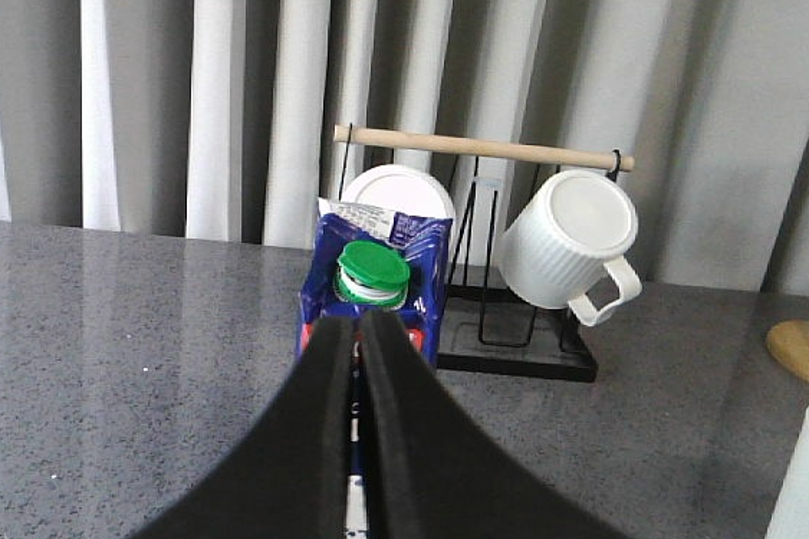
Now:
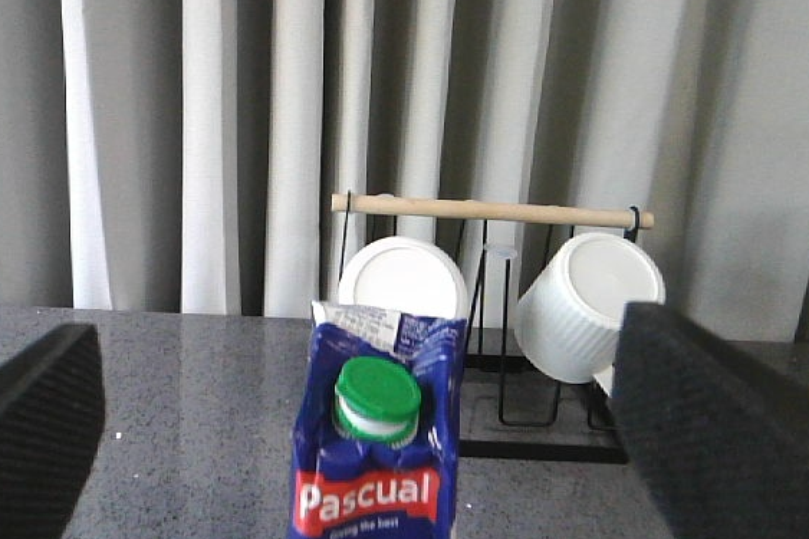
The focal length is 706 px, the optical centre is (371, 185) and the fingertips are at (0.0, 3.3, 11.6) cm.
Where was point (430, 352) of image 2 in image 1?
[420, 242]
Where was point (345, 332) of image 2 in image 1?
[347, 223]
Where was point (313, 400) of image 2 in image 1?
[318, 271]
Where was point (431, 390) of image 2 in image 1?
[420, 271]
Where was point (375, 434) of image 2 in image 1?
[370, 299]
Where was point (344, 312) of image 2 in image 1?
[346, 207]
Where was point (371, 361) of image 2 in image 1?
[369, 244]
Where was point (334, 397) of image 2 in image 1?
[335, 272]
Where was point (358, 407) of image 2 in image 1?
[356, 275]
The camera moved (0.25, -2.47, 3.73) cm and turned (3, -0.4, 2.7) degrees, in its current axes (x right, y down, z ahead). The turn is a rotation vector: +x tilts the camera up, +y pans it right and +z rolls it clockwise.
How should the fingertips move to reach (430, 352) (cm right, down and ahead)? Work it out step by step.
Match in image 1: (420, 242)
Lens distortion: small
With the camera's turn undone = (420, 242) rotated by (-3, 0.4, -2.7) degrees = (429, 277)
Parallax in y = 277 − 352 = -75 px
Pixels from centre = 277 − 185 = 92 px
Depth = (focal length × move down − pixels from centre × move ahead) ÷ parallax = (706 × (-2.47) − 92 × 3.73) ÷ (-75) = (-1743.82 − 343.16) ÷ (-75) = -2086.98 ÷ (-75) = 27.8 cm
Right of the camera = (x − centre x) × depth ÷ focal length = (430 − 371) × 27.8 ÷ 706 = 2.3 cm
Down from the camera = (y − centre y) × depth ÷ focal length = (352 − 185) × 27.8 ÷ 706 = 6.6 cm
Offset = (right, down, depth) − fingertips = (2.3, 6.6, 27.8) − (0.0, 3.3, 11.6) = (2.3, 3.3, 16.2) cm
Between the fingers? no
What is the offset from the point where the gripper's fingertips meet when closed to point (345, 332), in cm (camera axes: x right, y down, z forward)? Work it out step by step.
Match in image 1: (347, 223)
Lens distortion: small
With the camera's turn undone = (347, 223) rotated by (-3, 0.4, -2.7) degrees = (355, 261)
Parallax in y = 261 − 332 = -71 px
Pixels from centre = 261 − 185 = 76 px
Depth = (focal length × move down − pixels from centre × move ahead) ÷ parallax = (706 × (-2.47) − 76 × 3.73) ÷ (-71) = (-1743.82 − 283.48) ÷ (-71) = -2027.3 ÷ (-71) = 28.6 cm
Right of the camera = (x − centre x) × depth ÷ focal length = (345 − 371) × 28.6 ÷ 706 = -1.1 cm
Down from the camera = (y − centre y) × depth ÷ focal length = (332 − 185) × 28.6 ÷ 706 = 6.0 cm
Offset = (right, down, depth) − fingertips = (-1.1, 6.0, 28.6) − (0.0, 3.3, 11.6) = (-1.1, 2.7, 17.0) cm
Between the fingers? no
